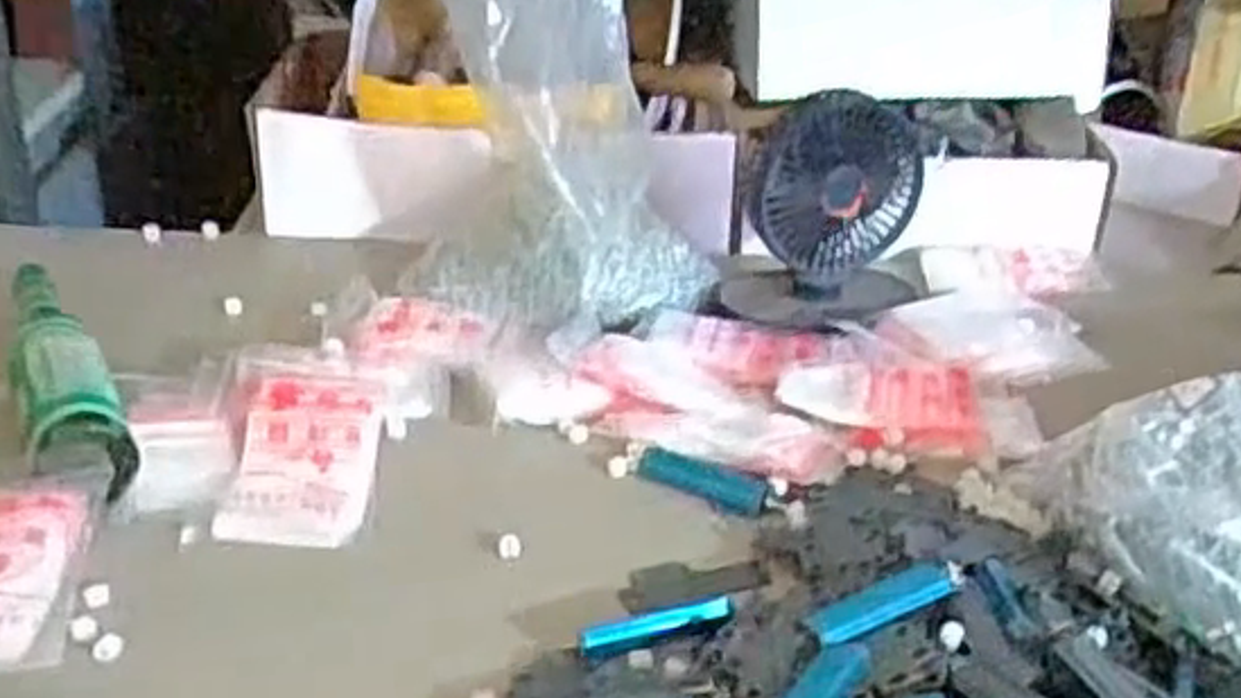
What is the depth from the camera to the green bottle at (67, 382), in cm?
78.6
